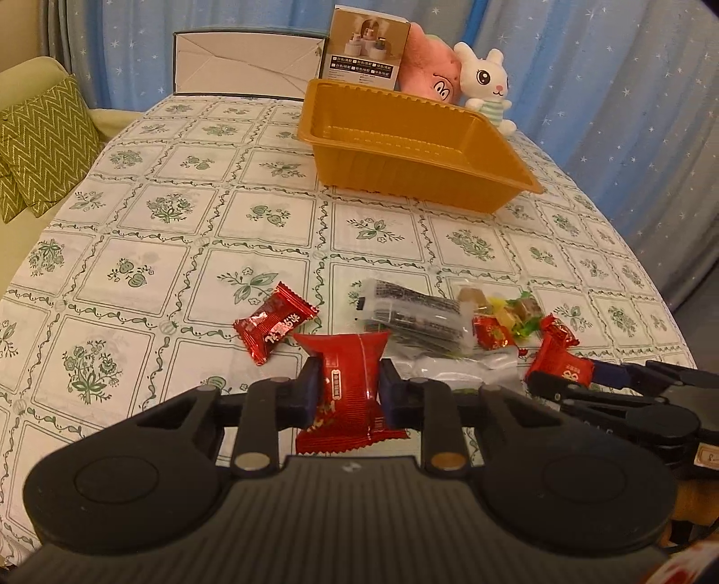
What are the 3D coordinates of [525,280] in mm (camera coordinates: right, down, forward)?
(176, -4, 309)

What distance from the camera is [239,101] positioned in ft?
1.611

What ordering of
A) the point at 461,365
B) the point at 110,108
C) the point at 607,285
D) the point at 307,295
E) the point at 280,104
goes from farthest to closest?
1. the point at 110,108
2. the point at 280,104
3. the point at 607,285
4. the point at 307,295
5. the point at 461,365

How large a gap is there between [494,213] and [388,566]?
1.340 feet

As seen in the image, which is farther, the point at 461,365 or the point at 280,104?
the point at 280,104

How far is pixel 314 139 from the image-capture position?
11.06 inches

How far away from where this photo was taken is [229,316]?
221mm

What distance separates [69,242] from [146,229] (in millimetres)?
83

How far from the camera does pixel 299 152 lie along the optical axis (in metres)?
0.390

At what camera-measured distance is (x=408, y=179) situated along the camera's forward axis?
328 mm

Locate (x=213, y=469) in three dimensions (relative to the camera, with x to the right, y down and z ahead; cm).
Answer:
(-2.7, 3.6, 5.5)

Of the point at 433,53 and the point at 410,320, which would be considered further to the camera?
the point at 433,53

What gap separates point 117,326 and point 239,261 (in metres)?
0.110

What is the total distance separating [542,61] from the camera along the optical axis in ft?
2.054

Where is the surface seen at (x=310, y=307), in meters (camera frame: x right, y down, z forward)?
(-0.028, 0.016, 0.229)

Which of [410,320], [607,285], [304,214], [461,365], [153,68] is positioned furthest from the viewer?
[153,68]

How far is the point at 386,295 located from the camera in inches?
9.17

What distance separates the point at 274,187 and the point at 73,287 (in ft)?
0.716

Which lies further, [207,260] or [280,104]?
[280,104]

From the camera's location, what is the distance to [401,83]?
21.51 inches

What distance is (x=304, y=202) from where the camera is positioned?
0.323 m

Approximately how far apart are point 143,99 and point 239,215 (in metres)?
1.065

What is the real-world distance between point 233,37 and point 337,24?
0.179 m
